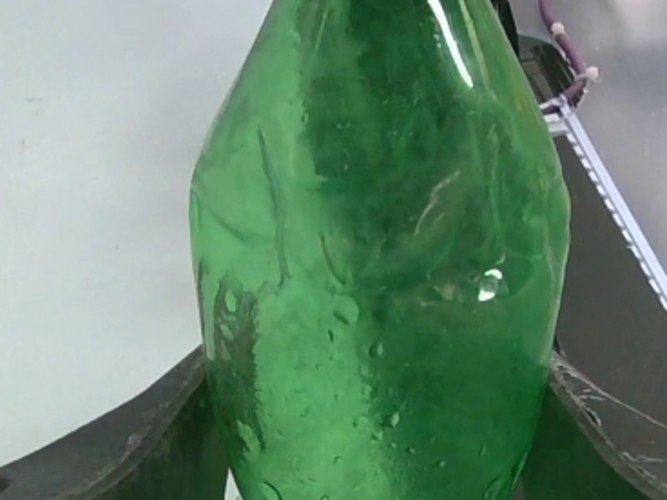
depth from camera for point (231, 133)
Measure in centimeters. Approximately 10.1 centimeters.
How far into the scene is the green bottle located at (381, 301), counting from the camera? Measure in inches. Approximately 3.8 inches.
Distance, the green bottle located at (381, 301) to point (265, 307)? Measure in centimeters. Approximately 1.7 centimeters.
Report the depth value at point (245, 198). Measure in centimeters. Approximately 9.9 centimeters.
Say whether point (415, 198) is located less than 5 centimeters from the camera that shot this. No.
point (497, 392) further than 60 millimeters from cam Yes.
